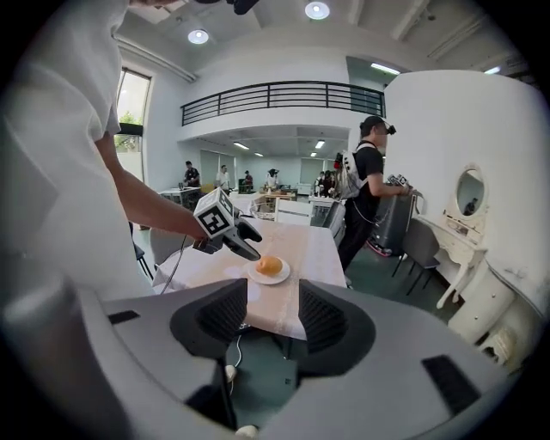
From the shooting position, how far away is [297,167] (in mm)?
5384

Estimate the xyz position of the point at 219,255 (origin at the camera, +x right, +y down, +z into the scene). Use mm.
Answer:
(-240, 166, 530)

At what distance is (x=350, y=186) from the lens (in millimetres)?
910

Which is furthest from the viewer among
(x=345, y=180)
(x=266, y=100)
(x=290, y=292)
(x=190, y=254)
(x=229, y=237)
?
(x=266, y=100)

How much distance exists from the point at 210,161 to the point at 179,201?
9.637ft

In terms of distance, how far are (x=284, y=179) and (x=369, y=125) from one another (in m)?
4.95

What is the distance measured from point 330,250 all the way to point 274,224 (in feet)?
1.39

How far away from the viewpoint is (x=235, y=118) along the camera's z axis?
3055mm

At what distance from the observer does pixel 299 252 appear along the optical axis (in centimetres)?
58.4

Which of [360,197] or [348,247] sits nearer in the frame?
[360,197]

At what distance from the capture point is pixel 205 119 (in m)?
3.19

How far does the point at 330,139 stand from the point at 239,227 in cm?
496.8

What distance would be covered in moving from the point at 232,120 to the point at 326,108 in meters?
2.54

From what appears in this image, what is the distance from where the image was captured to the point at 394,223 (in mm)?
1539

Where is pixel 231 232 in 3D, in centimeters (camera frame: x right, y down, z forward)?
(-10.2, 3.5, 29.7)

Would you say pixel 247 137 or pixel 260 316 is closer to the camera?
pixel 260 316

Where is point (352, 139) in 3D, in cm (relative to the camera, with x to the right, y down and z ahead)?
(193.7, -193.7, 265.6)

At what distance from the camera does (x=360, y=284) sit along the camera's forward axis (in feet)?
4.06

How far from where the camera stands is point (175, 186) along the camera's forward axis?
3.76 meters

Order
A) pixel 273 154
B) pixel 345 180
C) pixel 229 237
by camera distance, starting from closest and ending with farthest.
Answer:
pixel 229 237 → pixel 345 180 → pixel 273 154

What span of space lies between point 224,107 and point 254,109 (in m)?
1.04

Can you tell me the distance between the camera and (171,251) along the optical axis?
750 millimetres

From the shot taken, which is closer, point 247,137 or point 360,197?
point 360,197
